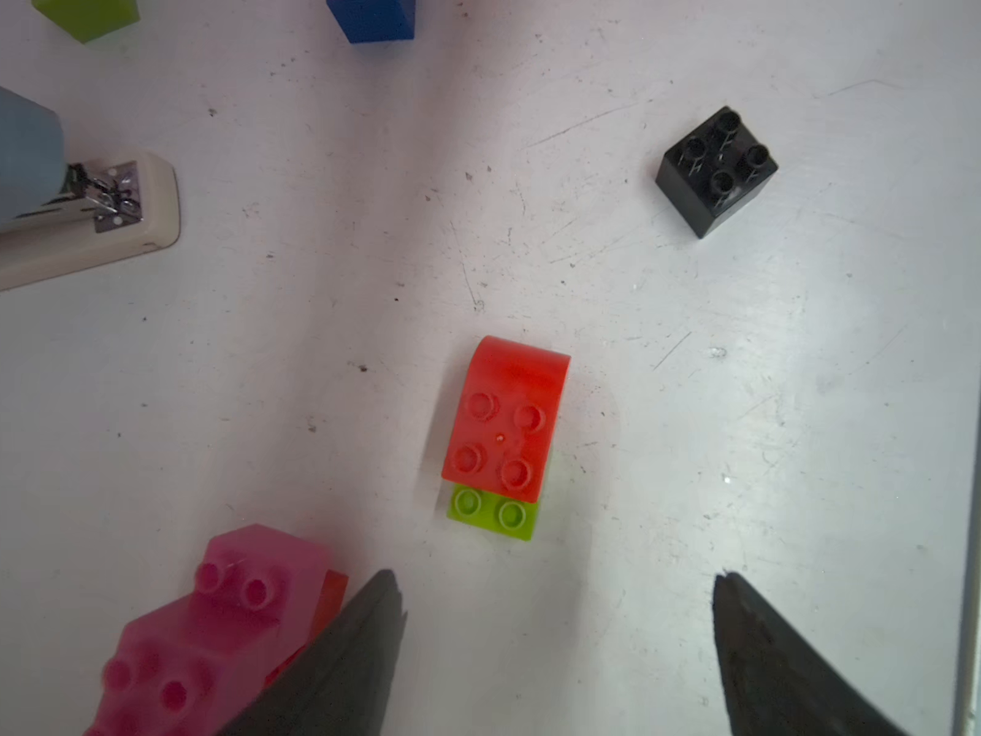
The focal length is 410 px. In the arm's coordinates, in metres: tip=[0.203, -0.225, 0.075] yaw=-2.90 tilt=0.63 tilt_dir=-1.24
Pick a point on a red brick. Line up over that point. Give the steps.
Red brick: at (506, 419)
Going straight down, the gripper lands at: (563, 529)
Offset right in the picture: about -0.016 m
Offset up in the picture: about 0.039 m
Picture right, in the arm's axes = (cos(yaw), sin(yaw)) = (cos(-2.90), sin(-2.90)) = (-0.971, -0.239)
Picture up, in the arm's axes = (-sin(yaw), cos(yaw)) = (0.239, -0.971)
Move = offset right * picture right + offset up * picture up = -0.016 * (-0.971, -0.239) + 0.039 * (0.239, -0.971) = (0.025, -0.034) m
Goal = tip + move = (0.203, -0.225) + (0.025, -0.034) = (0.228, -0.259) m
Length of the move = sqrt(0.025^2 + (-0.034)^2) = 0.042 m
Lined up to begin with (within 0.02 m)? 0.042 >= 0.02, so no
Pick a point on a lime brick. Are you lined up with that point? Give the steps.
Lime brick: at (493, 514)
Going straight down, the gripper lands at: (563, 529)
Offset right in the picture: about -0.024 m
Offset up in the picture: about 0.009 m
Picture right, in the arm's axes = (cos(yaw), sin(yaw)) = (cos(-2.90), sin(-2.90)) = (-0.971, -0.239)
Picture up, in the arm's axes = (-sin(yaw), cos(yaw)) = (0.239, -0.971)
Move = offset right * picture right + offset up * picture up = -0.024 * (-0.971, -0.239) + 0.009 * (0.239, -0.971) = (0.025, -0.003) m
Goal = tip + move = (0.203, -0.225) + (0.025, -0.003) = (0.228, -0.228) m
Length of the move = sqrt(0.025^2 + (-0.003)^2) = 0.025 m
Lined up (within 0.02 m)? 0.025 >= 0.02, so no
